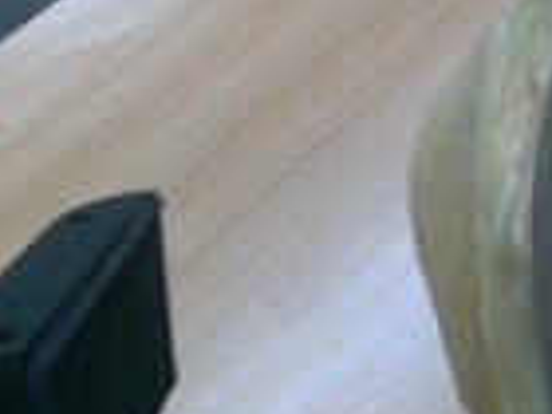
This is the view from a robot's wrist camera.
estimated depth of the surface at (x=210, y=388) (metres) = 0.392
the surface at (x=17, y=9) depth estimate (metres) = 1.264
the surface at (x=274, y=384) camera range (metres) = 0.389
